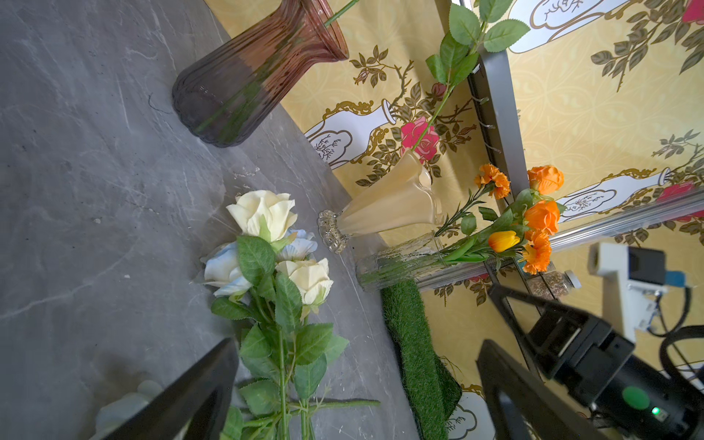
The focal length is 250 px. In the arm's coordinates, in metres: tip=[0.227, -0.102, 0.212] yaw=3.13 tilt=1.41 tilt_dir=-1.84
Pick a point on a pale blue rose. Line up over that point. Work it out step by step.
Pale blue rose: pixel (294, 252)
Spot straight below the gripper: (118, 409)
Offset right in the image ≈ 0.096 m
Offset up in the image ≈ 0.171 m
Image right, in the arm's axes = (cos(yaw), sin(yaw)) = (cos(3.13), sin(3.13)) = (-1.000, 0.012)
Image up, in the arm's axes = (-sin(yaw), cos(yaw)) = (-0.012, -1.000)
Move = offset right × image right + offset up × image up = 0.096 × (-1.000, 0.012) + 0.171 × (-0.012, -1.000) = (-0.098, -0.170) m
New position = tip + move = (0.227, -0.102) + (-0.098, -0.170) = (0.129, -0.272) m
Length of the move = √((-0.098)² + (-0.170)²) = 0.196 m
Lined up already (within 0.02 m)? 0.196 ≥ 0.02, so no
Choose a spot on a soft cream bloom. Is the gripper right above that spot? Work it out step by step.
Soft cream bloom: pixel (306, 272)
Spot straight below the gripper: (118, 409)
Offset right in the image ≈ 0.099 m
Offset up in the image ≈ 0.135 m
Image right, in the arm's axes = (cos(yaw), sin(yaw)) = (cos(3.13), sin(3.13)) = (-1.000, 0.012)
Image up, in the arm's axes = (-sin(yaw), cos(yaw)) = (-0.012, -1.000)
Move = offset right × image right + offset up × image up = 0.099 × (-1.000, 0.012) + 0.135 × (-0.012, -1.000) = (-0.101, -0.134) m
New position = tip + move = (0.227, -0.102) + (-0.101, -0.134) = (0.126, -0.236) m
Length of the move = √((-0.101)² + (-0.134)²) = 0.168 m
Lined up (within 0.02 m)? 0.168 ≥ 0.02, so no
